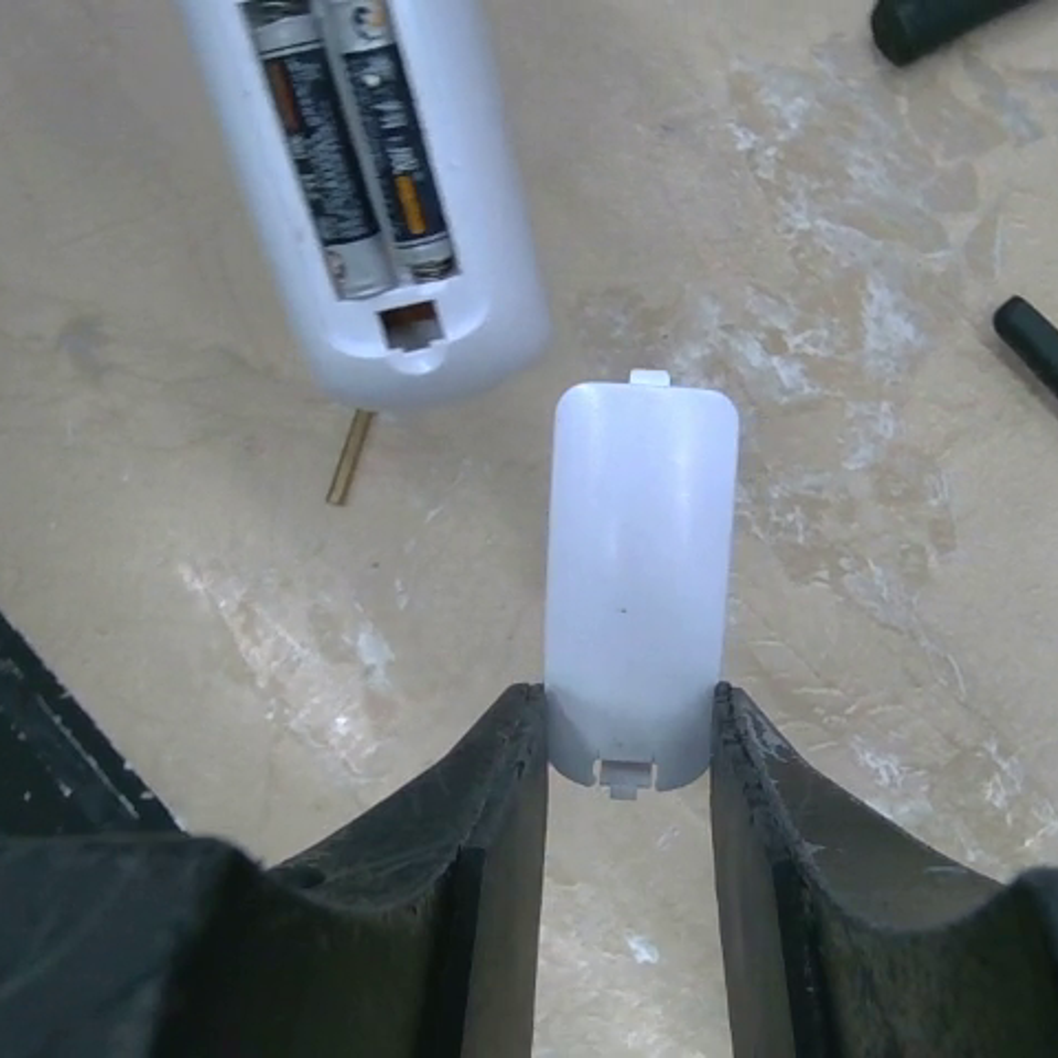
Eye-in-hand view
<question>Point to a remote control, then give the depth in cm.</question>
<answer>477,276, 16.2 centimeters</answer>
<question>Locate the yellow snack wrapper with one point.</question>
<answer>I don't see any yellow snack wrapper in this image.</answer>
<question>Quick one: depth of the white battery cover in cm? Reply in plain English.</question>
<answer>The white battery cover appears at a camera distance of 14.1 centimeters.</answer>
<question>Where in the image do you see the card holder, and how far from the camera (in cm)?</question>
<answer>I can't tell, because I don't see any card holder.</answer>
